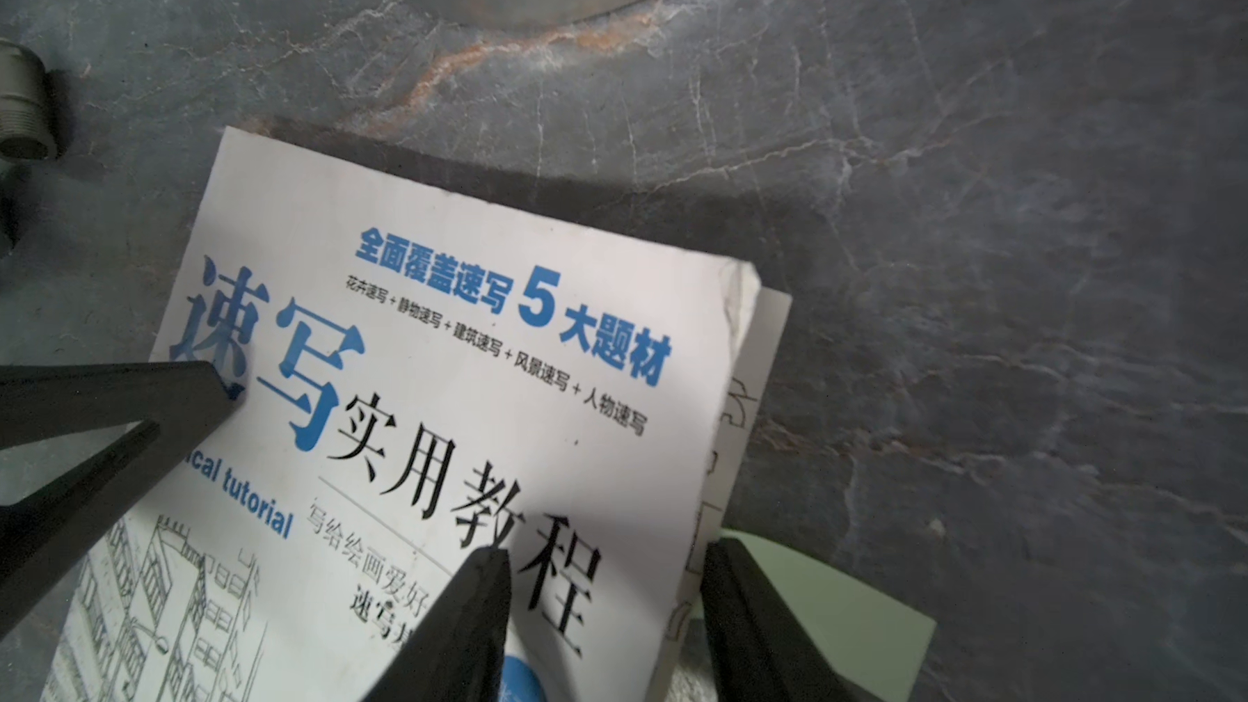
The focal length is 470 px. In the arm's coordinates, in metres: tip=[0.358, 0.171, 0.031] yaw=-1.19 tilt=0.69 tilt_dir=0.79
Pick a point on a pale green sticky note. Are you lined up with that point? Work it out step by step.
Pale green sticky note: at (873, 637)
Where the gripper would land if lowered vertically: (608, 584)
Error right in the picture ≈ 0.051 m
Error up in the picture ≈ -0.011 m
Picture right, in the arm's axes = (cos(yaw), sin(yaw)) = (cos(-1.19), sin(-1.19)) = (0.372, -0.928)
Picture up, in the arm's axes = (-sin(yaw), cos(yaw)) = (0.928, 0.372)
Move = error right * picture right + error up * picture up = 0.051 * (0.372, -0.928) + (-0.011) * (0.928, 0.372) = (0.009, -0.051) m
Target = tip + move = (0.358, 0.171) + (0.009, -0.051) = (0.367, 0.120) m
Distance to move = sqrt(0.009^2 + (-0.051)^2) = 0.052 m
Lined up (within 0.02 m)? 0.052 >= 0.02, so no
